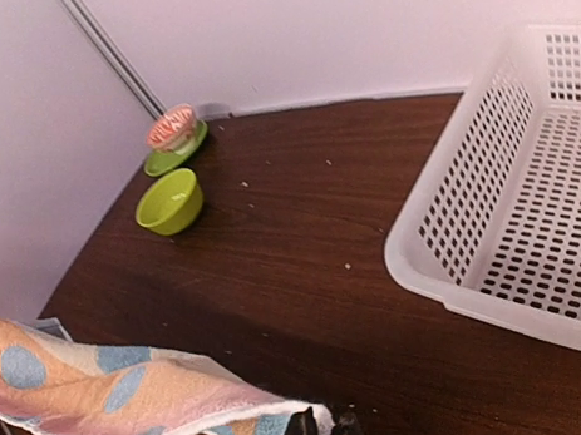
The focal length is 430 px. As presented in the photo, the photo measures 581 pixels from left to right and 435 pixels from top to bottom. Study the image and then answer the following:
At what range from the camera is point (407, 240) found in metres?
0.298

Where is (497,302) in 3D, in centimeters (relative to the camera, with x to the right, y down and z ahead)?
(12.3, 5.2, 23.0)

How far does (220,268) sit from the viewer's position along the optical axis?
1.765 ft

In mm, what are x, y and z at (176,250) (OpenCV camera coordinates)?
(-168, 48, 612)

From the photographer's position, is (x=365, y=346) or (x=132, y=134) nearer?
(x=365, y=346)

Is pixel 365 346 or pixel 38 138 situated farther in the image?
pixel 38 138

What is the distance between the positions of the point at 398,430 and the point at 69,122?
83.4 centimetres

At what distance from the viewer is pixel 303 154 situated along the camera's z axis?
60.9 cm

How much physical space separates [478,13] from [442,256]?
335 mm

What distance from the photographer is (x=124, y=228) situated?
73.8cm

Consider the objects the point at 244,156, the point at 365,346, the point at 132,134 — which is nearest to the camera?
the point at 365,346

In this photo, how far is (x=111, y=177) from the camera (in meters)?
0.894

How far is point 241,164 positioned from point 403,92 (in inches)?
10.91

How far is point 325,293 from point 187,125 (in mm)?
465

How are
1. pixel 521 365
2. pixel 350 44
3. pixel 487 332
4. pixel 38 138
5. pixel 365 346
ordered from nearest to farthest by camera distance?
pixel 521 365 → pixel 487 332 → pixel 365 346 → pixel 350 44 → pixel 38 138

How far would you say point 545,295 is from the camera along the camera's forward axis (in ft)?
1.008

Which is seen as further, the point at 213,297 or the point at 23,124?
the point at 23,124

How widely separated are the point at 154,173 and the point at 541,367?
28.22 inches

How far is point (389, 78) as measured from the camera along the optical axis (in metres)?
0.606

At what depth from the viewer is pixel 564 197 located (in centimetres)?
34.8

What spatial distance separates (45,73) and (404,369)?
2.772 ft

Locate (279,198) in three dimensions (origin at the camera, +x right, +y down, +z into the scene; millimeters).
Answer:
(-15, -25, 571)

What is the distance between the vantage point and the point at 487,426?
0.891 ft
